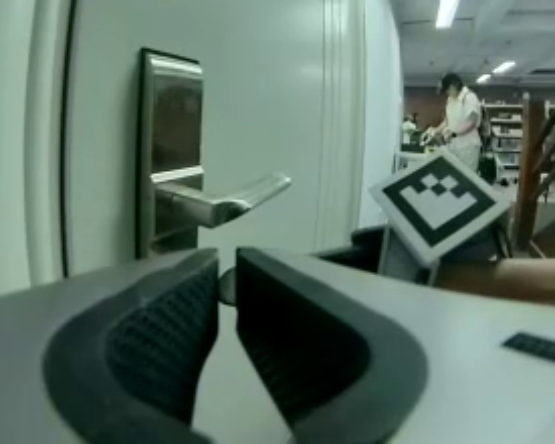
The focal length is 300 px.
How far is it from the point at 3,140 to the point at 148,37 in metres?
0.137

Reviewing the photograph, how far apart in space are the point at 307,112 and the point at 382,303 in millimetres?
520

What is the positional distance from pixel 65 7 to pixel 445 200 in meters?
0.265

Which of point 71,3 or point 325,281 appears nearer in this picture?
point 325,281

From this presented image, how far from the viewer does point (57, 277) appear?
0.185 meters

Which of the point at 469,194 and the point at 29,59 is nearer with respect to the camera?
the point at 29,59

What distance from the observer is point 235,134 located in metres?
0.338

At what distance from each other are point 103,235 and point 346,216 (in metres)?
0.862

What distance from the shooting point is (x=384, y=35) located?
1.769 m

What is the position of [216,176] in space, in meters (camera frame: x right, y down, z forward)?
(-0.065, -0.047, 0.325)

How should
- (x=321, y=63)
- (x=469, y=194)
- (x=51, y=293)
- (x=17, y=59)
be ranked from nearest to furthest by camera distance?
(x=51, y=293)
(x=17, y=59)
(x=469, y=194)
(x=321, y=63)

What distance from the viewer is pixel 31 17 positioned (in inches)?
4.22

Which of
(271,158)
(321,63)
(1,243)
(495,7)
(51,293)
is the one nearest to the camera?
(51,293)

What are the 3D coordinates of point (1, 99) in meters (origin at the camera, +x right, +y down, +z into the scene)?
(-0.142, -0.051, 0.110)

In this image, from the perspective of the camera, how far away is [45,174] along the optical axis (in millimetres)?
156

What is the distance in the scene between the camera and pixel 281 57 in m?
0.411

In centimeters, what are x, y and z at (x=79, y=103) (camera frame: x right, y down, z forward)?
(-12.8, -6.9, 16.1)

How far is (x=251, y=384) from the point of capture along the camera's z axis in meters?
0.552

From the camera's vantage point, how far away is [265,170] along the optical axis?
429 millimetres

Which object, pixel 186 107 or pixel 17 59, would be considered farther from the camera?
pixel 186 107

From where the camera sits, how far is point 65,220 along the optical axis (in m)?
0.181

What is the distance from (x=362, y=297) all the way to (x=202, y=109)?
9.01 inches

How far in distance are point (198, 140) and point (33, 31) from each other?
167 mm
